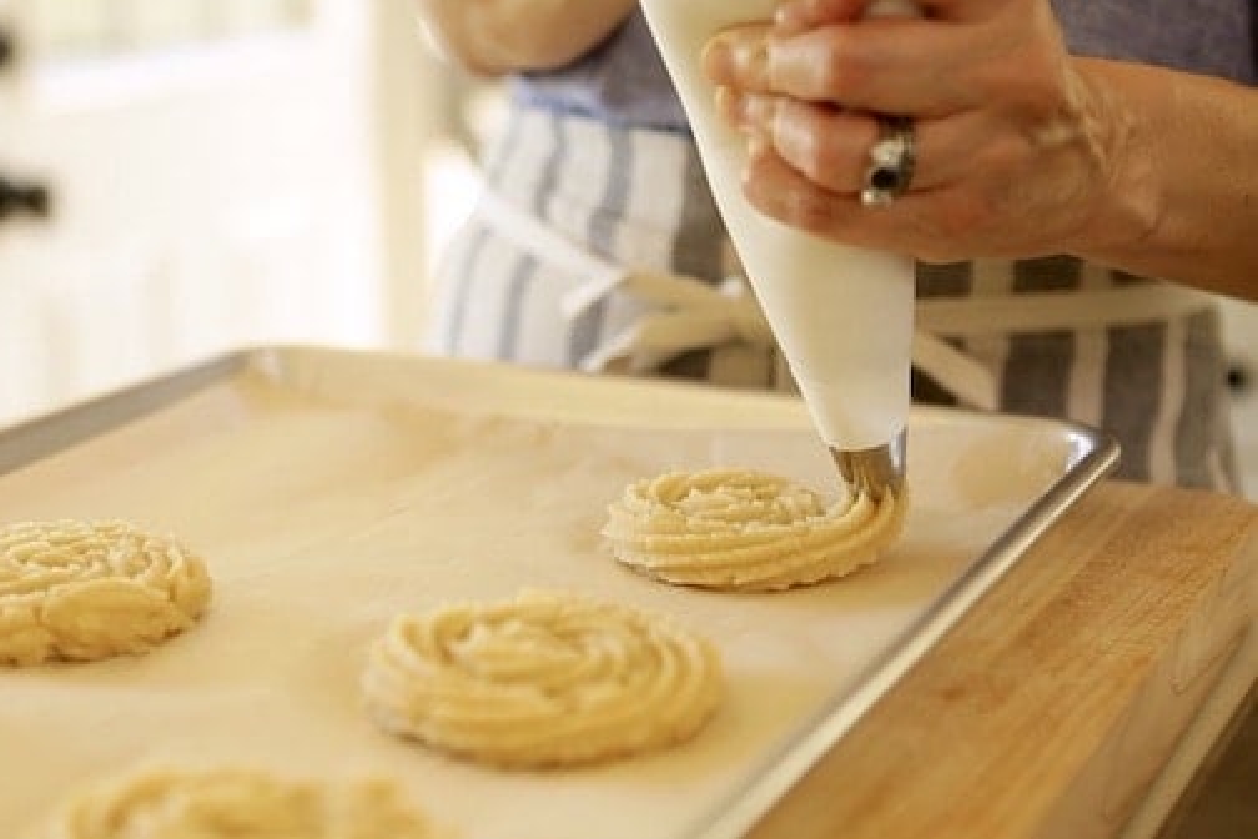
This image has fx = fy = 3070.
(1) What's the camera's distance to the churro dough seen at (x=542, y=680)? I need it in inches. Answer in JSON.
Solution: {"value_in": 28.8}
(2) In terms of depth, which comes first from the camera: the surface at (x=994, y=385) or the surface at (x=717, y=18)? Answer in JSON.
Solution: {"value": "surface at (x=717, y=18)"}
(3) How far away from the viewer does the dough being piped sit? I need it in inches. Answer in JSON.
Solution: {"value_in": 32.4}
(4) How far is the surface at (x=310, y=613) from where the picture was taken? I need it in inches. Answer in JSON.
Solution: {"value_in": 32.0}
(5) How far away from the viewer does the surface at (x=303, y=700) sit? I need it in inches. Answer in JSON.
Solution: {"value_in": 29.9}
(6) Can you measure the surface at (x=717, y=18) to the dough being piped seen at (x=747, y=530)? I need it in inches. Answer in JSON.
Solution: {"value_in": 6.1}
